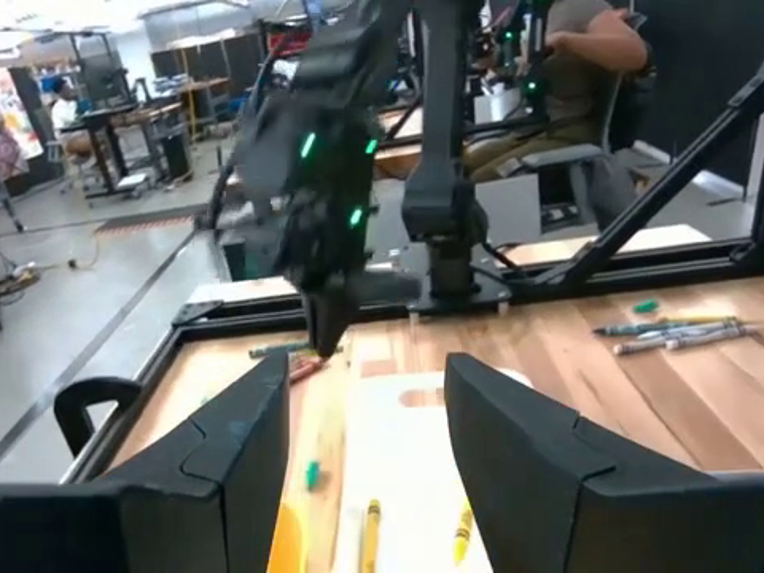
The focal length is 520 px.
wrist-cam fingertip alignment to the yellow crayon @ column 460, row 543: right 8.4 cm and down 23.1 cm
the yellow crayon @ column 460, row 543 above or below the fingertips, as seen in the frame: below
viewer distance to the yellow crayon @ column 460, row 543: 35.6 cm
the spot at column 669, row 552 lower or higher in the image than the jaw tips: lower
